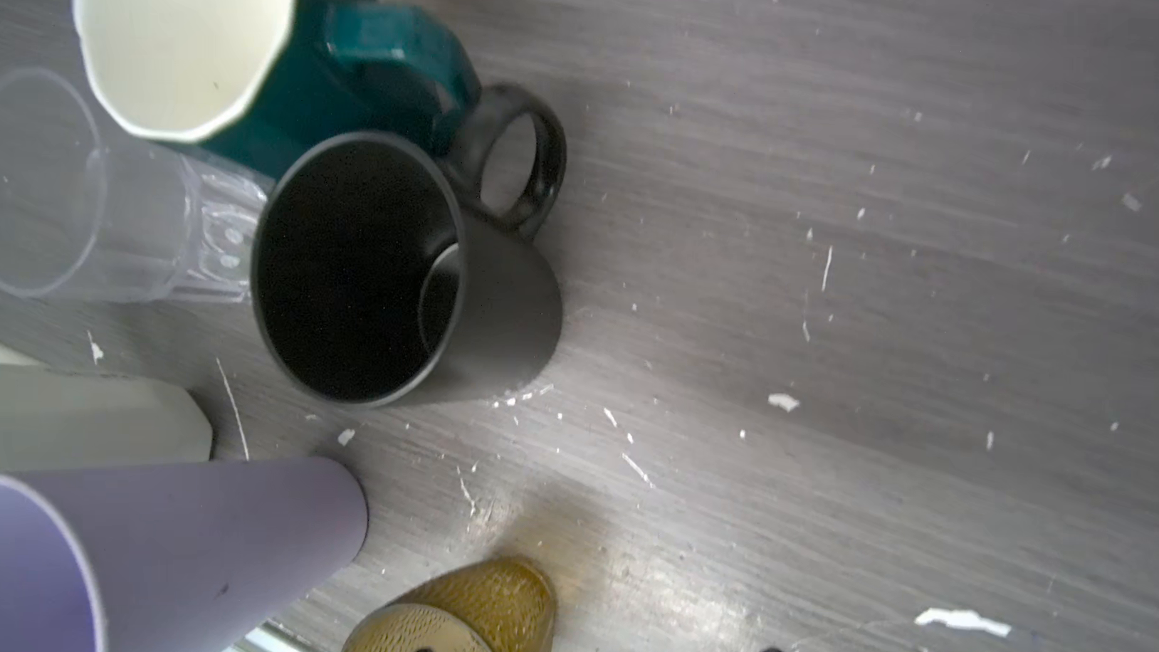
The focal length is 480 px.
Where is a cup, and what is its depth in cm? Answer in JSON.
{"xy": [267, 81], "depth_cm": 13.9}
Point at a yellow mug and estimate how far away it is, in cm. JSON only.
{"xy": [480, 615], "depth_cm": 17.6}
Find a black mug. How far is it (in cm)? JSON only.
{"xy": [404, 289], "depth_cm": 22.2}
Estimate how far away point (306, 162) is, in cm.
15.5
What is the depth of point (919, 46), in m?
0.196
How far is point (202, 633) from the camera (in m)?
0.170
